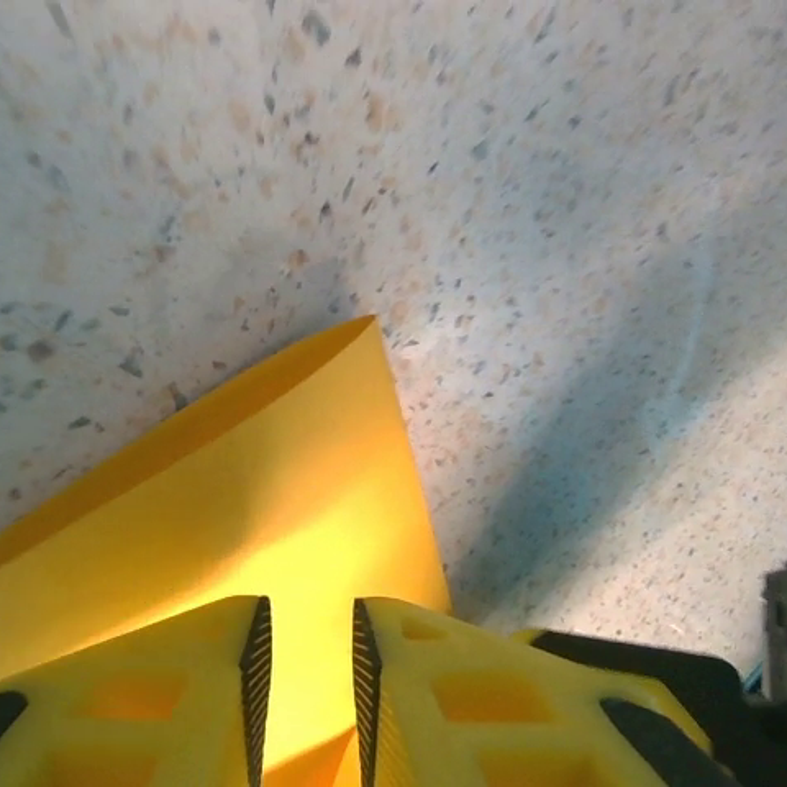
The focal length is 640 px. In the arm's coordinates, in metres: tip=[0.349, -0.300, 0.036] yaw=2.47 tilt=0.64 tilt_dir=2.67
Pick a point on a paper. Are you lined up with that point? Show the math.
Paper: pixel (276, 491)
Going straight down, the gripper lands at: (244, 563)
Error right in the image ≈ 0.006 m
Error up in the image ≈ 0.013 m
Image right, in the arm's axes = (cos(yaw), sin(yaw)) = (cos(2.47), sin(2.47)) = (-0.783, 0.622)
Image up, in the arm's axes = (-sin(yaw), cos(yaw)) = (-0.622, -0.783)
Move = error right × image right + error up × image up = 0.006 × (-0.783, 0.622) + 0.013 × (-0.622, -0.783) = (-0.013, -0.006) m
Target = tip + move = (0.349, -0.300) + (-0.013, -0.006) = (0.336, -0.306) m
Distance to move = √((-0.013)² + (-0.006)²) = 0.014 m
Lined up (within 0.02 m)? 0.014 < 0.02, so yes
